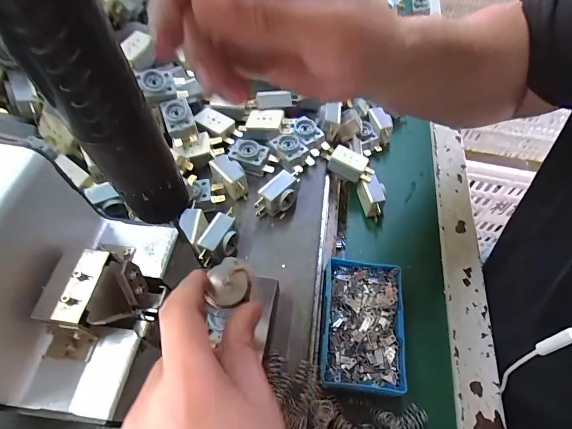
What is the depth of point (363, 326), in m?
0.30
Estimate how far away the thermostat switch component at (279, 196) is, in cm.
33.4
